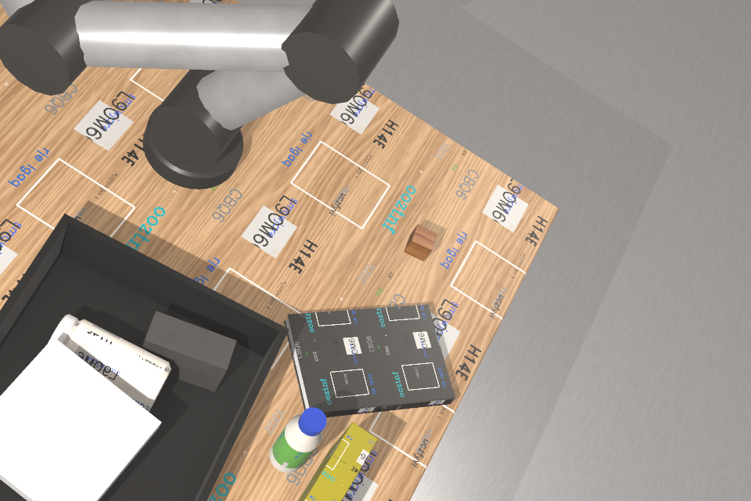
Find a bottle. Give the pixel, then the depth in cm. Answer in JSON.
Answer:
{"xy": [298, 440], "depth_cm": 143.8}

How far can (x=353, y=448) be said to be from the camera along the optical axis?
1449mm

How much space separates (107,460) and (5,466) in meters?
0.105

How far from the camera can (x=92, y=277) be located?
5.074 ft

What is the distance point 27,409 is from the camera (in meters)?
1.358

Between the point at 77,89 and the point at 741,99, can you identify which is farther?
the point at 741,99

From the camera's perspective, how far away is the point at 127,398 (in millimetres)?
1389

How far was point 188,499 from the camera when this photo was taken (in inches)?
56.90

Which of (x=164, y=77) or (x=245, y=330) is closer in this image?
(x=245, y=330)

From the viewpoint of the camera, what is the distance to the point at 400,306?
5.448 ft

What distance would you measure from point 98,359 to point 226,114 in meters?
0.342

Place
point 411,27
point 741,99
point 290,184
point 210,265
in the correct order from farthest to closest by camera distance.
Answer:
point 741,99 > point 411,27 > point 290,184 > point 210,265

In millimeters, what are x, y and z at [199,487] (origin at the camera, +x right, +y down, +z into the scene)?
(-204, 273, 1457)

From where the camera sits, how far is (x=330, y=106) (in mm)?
1817

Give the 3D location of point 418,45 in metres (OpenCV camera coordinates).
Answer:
(0.104, -0.490, 3.009)

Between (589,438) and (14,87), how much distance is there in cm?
145.3

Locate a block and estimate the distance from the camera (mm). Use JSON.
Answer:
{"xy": [421, 243], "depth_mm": 1709}

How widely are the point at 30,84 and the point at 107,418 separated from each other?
40.0 cm

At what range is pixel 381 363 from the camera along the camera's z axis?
5.269 ft
